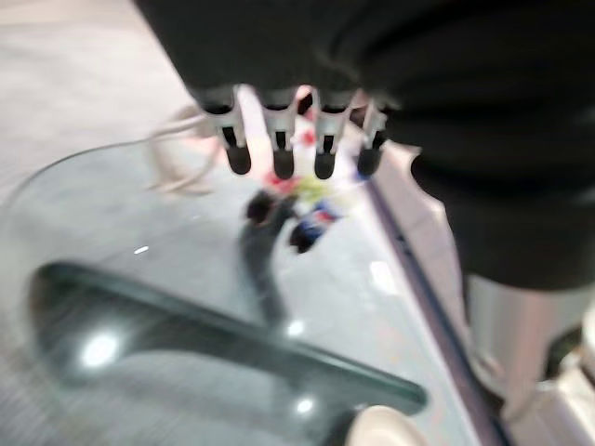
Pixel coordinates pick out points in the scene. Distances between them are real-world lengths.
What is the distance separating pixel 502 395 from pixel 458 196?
0.044 metres

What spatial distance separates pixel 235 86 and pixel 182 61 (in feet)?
0.056

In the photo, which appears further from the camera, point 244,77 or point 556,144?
point 244,77

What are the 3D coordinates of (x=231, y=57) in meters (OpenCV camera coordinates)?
(-0.017, -0.043, 0.068)

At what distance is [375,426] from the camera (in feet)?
1.366

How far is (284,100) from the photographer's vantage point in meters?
0.094

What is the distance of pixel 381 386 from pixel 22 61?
1452 millimetres

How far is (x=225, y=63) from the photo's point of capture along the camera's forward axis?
0.230 ft

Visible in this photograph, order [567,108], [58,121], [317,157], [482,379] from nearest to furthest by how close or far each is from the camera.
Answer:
[567,108] < [482,379] < [317,157] < [58,121]

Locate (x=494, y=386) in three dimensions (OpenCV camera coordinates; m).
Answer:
(0.041, 0.031, 0.061)

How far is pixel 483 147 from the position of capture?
50 mm

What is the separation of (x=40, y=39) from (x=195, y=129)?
1.181m

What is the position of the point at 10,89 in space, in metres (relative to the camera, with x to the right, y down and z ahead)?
(-0.884, -0.461, 0.855)

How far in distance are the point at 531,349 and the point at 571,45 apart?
0.051 metres

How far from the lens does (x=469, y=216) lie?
6.1 centimetres

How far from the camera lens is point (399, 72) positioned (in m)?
0.055

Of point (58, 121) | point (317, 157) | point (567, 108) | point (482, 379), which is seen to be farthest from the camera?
point (58, 121)

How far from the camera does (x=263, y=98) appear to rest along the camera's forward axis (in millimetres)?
90

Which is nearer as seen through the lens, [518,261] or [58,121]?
[518,261]

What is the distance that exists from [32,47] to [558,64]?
61.45 inches

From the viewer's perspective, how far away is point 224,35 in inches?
2.44

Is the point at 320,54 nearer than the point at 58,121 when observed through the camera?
Yes

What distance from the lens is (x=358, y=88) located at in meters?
0.079
